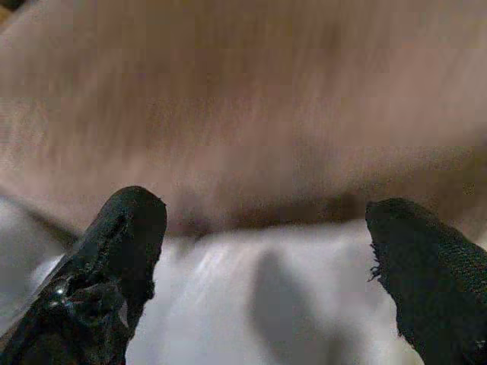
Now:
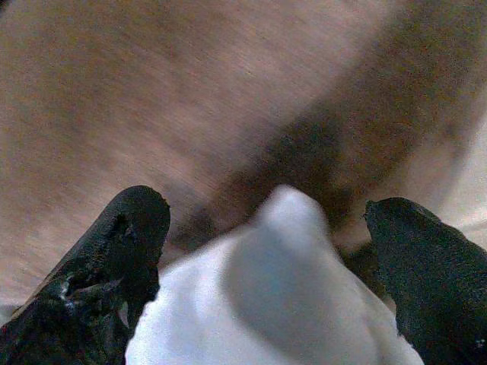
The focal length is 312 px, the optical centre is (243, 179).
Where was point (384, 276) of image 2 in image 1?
on the gripper
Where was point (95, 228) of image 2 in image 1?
on the gripper
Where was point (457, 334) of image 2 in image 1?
on the gripper
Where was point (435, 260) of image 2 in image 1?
on the gripper
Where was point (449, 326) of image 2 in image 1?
on the gripper
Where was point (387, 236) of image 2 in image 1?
on the gripper
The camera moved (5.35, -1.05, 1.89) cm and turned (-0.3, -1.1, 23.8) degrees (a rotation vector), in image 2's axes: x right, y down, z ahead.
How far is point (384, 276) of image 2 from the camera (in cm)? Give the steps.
In image 1: it moves with the camera, so can't triangulate
Depth ≈ 9.3 cm
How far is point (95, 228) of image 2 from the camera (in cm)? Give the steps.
In image 1: it moves with the camera, so can't triangulate
Depth ≈ 7.4 cm
